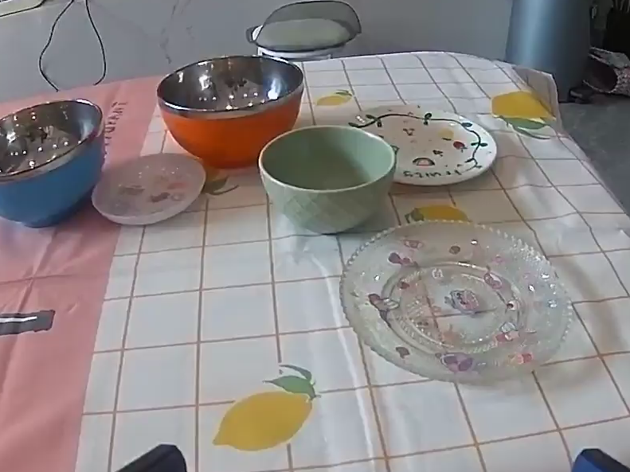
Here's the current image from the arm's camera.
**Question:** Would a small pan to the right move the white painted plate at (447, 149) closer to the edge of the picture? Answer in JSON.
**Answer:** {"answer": "no"}

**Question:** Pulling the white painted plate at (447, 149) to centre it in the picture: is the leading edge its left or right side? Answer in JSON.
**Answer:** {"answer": "left"}

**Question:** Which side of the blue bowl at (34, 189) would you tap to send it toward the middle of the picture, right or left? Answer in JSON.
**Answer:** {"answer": "left"}

